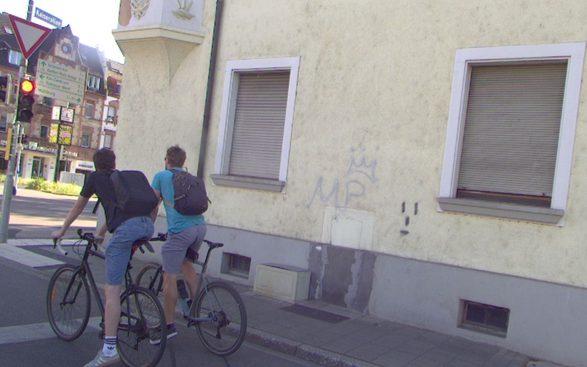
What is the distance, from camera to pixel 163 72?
32.4 ft

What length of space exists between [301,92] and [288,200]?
1.65 meters

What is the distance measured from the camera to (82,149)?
65.9 metres

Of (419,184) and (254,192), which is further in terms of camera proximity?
(254,192)

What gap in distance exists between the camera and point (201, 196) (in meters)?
5.22

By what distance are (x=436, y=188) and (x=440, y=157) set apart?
1.27ft

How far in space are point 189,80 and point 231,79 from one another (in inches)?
38.9

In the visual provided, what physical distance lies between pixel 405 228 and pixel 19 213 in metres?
15.2

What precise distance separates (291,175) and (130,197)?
4076mm

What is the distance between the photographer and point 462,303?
21.2 feet

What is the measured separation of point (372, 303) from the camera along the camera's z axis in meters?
7.06

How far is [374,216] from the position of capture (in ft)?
23.9

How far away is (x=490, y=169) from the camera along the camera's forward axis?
259 inches

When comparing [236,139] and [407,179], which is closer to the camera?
[407,179]

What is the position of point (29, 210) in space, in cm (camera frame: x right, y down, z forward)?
(-959, 97, 1919)

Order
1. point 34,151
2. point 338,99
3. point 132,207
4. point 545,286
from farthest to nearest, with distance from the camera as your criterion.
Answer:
1. point 34,151
2. point 338,99
3. point 545,286
4. point 132,207

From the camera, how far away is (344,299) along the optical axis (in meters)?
7.30

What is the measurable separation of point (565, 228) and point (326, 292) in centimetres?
331

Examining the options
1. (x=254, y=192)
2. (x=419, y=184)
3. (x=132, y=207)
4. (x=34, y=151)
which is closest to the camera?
(x=132, y=207)

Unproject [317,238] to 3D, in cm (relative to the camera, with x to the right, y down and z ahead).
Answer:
(37, 81, 777)

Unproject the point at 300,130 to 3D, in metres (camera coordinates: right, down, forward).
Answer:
(0.11, -0.79, 8.10)

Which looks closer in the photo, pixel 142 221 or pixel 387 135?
pixel 142 221

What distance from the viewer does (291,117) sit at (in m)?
8.18
